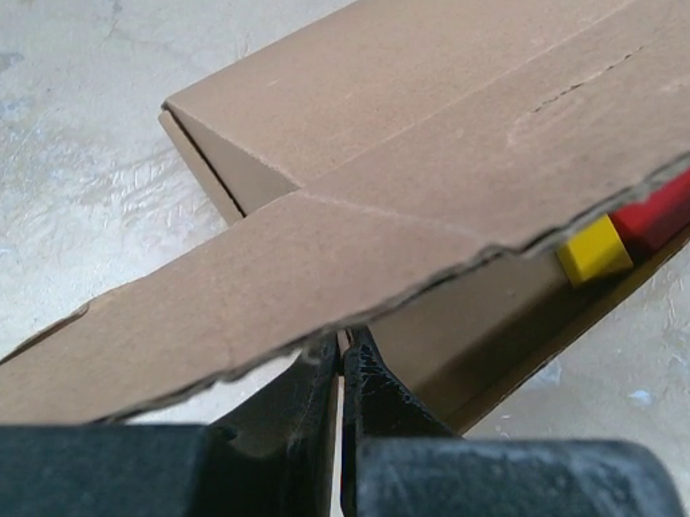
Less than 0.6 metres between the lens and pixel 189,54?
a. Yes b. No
a. Yes
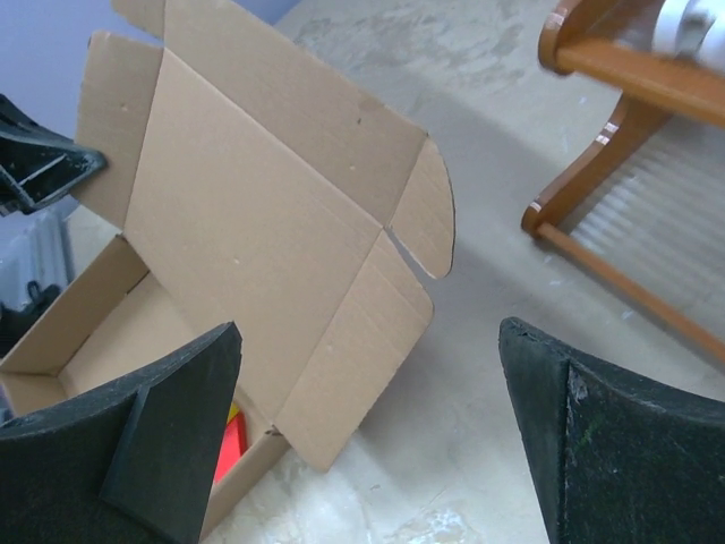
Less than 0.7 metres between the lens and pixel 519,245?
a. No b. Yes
b. Yes
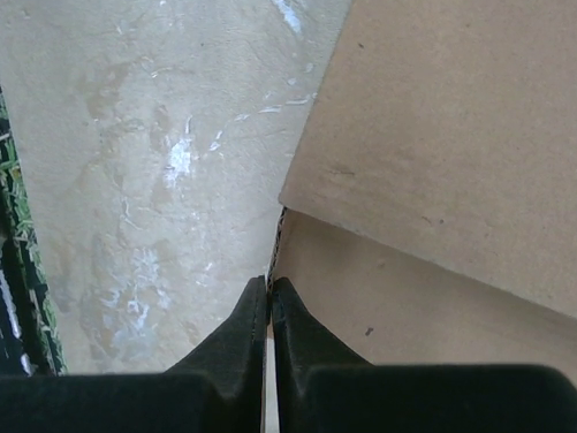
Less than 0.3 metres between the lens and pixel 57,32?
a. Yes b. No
a. Yes
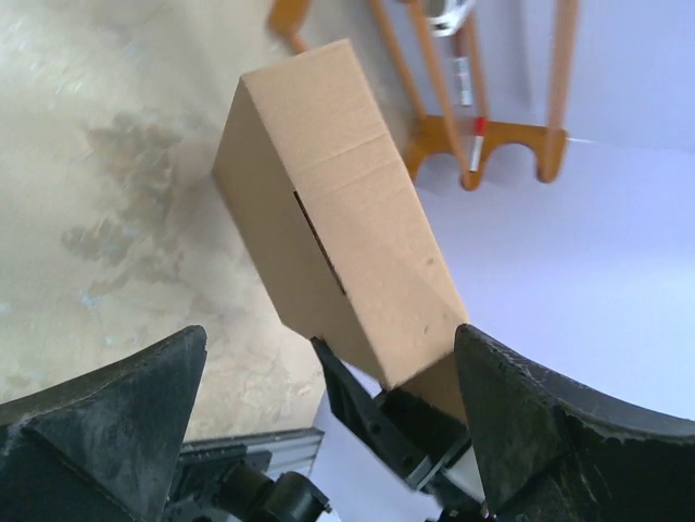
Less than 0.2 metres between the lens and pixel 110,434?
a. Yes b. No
a. Yes
